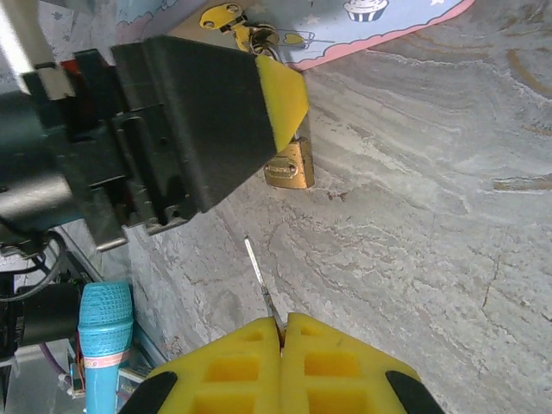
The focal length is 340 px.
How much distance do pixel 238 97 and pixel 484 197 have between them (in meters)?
0.098

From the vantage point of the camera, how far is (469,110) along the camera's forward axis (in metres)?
0.132

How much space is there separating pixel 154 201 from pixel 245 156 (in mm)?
36

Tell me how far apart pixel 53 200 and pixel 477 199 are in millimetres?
153

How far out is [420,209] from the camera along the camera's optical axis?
14.3 centimetres

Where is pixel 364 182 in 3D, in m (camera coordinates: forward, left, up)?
(0.161, -0.042, 0.012)

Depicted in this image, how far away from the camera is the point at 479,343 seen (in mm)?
124

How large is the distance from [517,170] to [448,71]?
0.049 meters

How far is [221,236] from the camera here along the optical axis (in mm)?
233

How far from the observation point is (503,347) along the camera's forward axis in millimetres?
119

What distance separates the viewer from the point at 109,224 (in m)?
0.110

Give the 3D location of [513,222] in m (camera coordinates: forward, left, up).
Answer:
(0.120, -0.085, -0.006)

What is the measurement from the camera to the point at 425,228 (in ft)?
0.461

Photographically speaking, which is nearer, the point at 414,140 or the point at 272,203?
the point at 414,140

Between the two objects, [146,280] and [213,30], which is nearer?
[213,30]

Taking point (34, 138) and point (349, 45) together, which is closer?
point (34, 138)

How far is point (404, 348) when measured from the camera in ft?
0.470

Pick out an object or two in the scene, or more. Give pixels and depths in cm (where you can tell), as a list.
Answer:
- key (258,275)
- padlock (289,164): 17.2 cm
